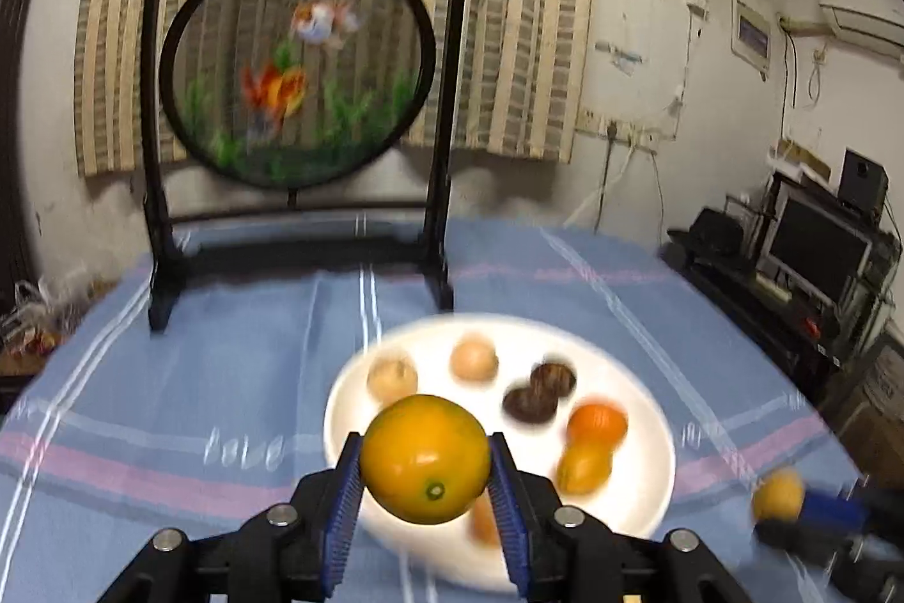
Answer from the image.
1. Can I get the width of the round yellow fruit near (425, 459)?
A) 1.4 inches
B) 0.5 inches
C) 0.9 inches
A
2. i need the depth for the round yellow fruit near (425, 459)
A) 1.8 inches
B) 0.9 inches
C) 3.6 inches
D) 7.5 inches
C
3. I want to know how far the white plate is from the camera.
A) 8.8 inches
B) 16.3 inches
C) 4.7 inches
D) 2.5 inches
A
